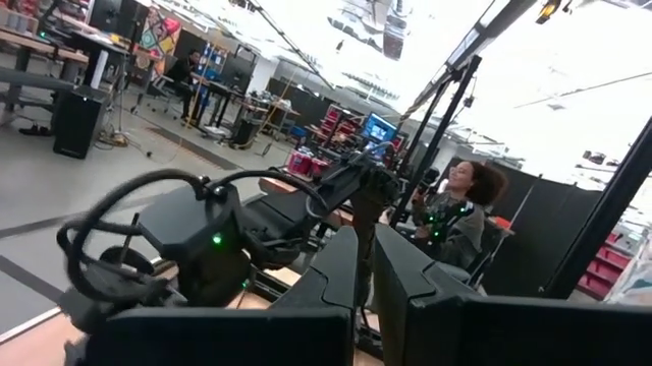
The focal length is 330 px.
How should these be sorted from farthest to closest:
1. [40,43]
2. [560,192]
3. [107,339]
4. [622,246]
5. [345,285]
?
[622,246], [560,192], [40,43], [345,285], [107,339]

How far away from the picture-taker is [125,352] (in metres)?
0.04

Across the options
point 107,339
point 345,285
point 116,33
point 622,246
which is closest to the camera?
point 107,339

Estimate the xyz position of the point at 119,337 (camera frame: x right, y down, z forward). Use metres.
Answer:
(-0.023, 0.017, 0.036)

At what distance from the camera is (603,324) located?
3.5 cm

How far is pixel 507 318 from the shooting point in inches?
1.39

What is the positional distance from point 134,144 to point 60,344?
439.4 cm

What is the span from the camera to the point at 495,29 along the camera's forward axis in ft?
7.68

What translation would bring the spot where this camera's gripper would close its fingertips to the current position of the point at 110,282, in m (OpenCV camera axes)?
(-0.173, 0.053, 0.135)

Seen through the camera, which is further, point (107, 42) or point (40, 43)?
point (107, 42)

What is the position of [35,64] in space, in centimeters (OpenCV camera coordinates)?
(-298.1, -123.5, 332.3)

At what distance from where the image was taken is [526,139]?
4.72 m

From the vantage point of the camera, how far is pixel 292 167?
2.06 meters

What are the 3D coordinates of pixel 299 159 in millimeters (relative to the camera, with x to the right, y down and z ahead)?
(-181, -165, 2059)

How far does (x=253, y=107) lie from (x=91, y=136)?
2.90m

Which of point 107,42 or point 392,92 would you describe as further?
point 392,92

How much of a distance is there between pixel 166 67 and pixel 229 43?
1146 millimetres

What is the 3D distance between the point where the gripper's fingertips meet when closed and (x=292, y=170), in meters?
1.97

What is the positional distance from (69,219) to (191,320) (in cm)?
280.4

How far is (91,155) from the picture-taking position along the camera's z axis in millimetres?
3343

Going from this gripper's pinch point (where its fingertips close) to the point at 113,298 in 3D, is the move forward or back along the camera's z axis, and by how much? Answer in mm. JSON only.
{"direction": "forward", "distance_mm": 124}

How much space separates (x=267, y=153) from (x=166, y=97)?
205.3 cm

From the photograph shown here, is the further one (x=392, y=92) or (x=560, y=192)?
(x=392, y=92)

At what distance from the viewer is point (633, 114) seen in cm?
369.8

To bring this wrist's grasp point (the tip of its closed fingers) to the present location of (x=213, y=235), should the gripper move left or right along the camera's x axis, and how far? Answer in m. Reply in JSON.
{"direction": "left", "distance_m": 0.103}

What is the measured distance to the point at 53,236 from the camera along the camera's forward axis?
1988 millimetres

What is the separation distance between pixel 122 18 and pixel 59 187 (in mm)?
2460
